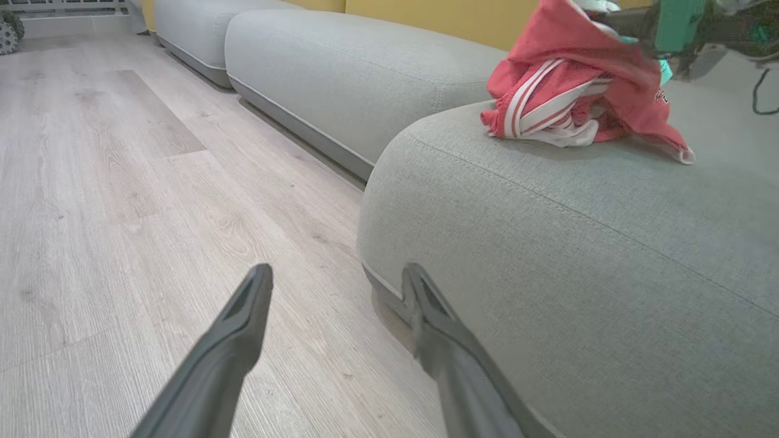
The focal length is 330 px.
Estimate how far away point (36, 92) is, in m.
1.43
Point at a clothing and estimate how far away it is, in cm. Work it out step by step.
Location: (565, 95)
Edge pixels: (586, 145), (602, 23)
Span in the image = √((602 - 586)² + (145 - 23)²) = 123 px
Actual span ≈ 11.9 cm
Distance from the camera = focal length · actual span / span in the image = 330 · 11.9 / 123 = 31.9 cm
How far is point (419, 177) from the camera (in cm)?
42.1
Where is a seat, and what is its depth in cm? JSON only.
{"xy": [592, 284], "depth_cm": 29.3}
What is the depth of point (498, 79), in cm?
39.5
